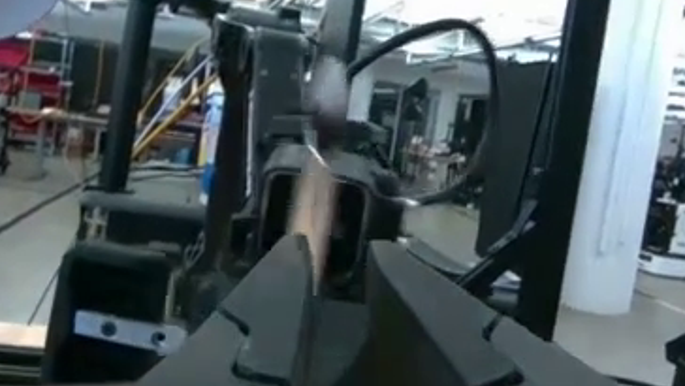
closer: pixel [541, 321] or pixel [108, 162]: pixel [541, 321]
pixel [428, 127] observed depth: 4268 millimeters
estimated depth of pixel [194, 351]: 66 millimeters
pixel [21, 72] ↔ pixel [117, 311] distance: 5344 millimeters
lens-to-pixel [117, 311] distance: 240 millimeters
pixel [428, 127] to pixel [194, 351] dist: 4272 millimeters
